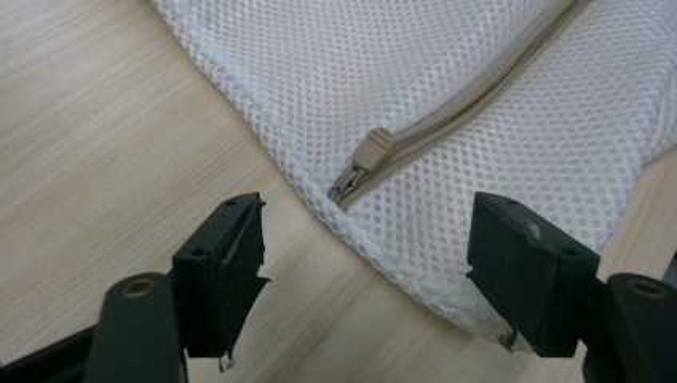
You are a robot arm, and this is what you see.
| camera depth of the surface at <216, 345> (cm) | 7.0 |
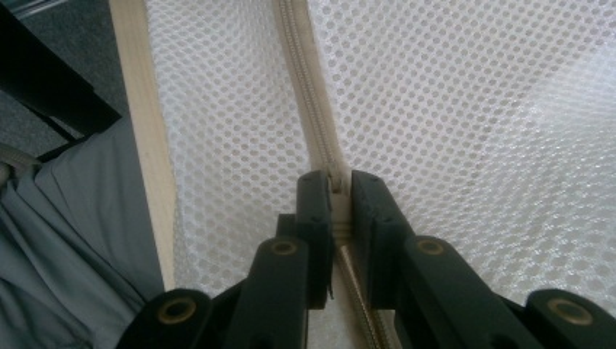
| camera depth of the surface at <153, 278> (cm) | 21.2 |
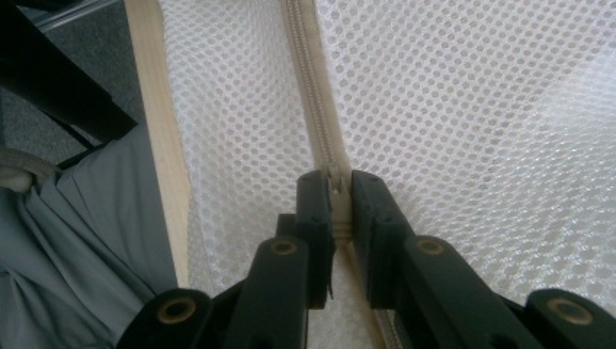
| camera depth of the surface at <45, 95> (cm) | 29.8 |
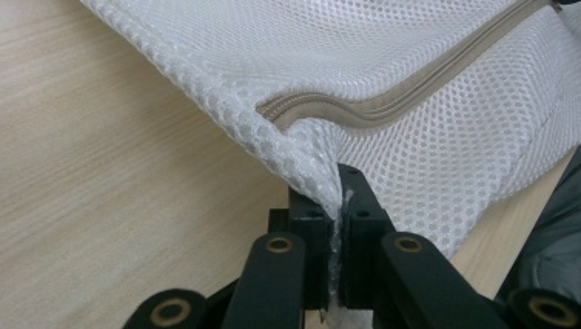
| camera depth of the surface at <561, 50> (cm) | 21.4 |
